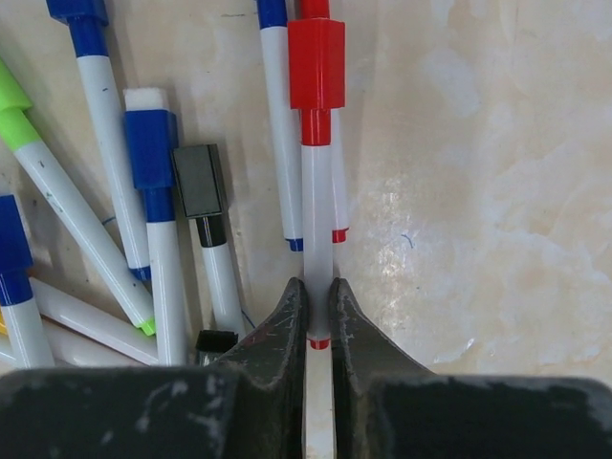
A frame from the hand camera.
Would you say pixel <503, 326> sits under 22 centimeters away from the camera? Yes or no?

yes

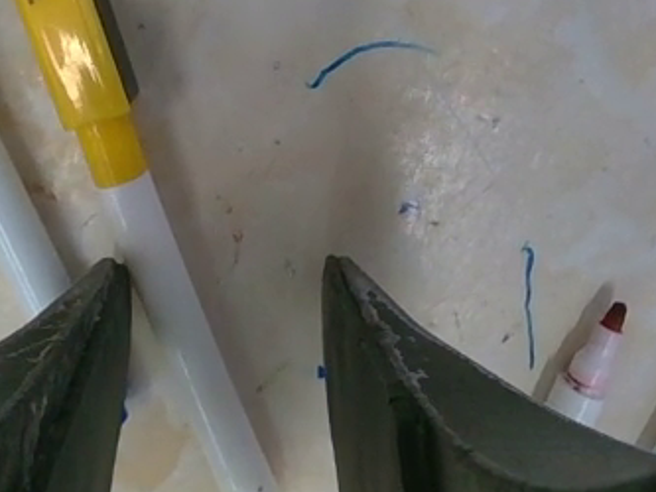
Would you say pixel <548, 85> sits under 30 centimeters away from the camera? Yes or no?

yes

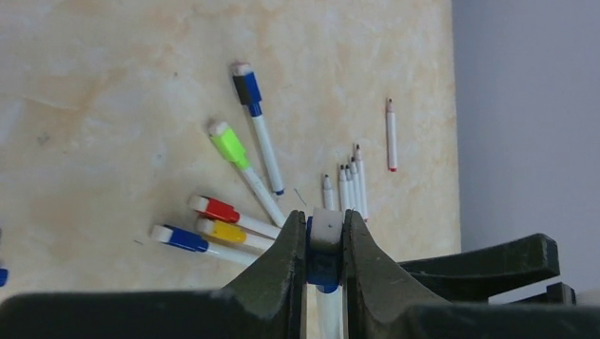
Would you say pixel <275, 178> sits under 80 centimeters away from the camera? Yes or no?

yes

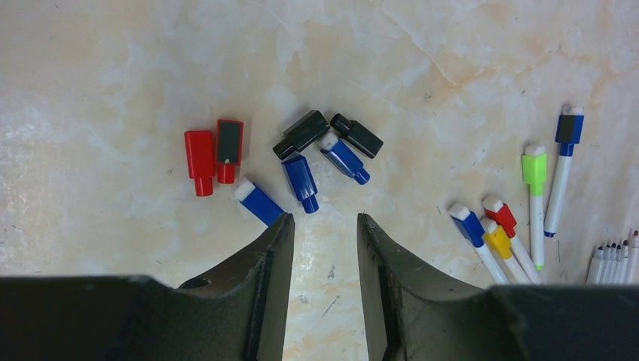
Would you say pixel <492, 106> sits under 44 centimeters away from the camera? Yes or no?

yes

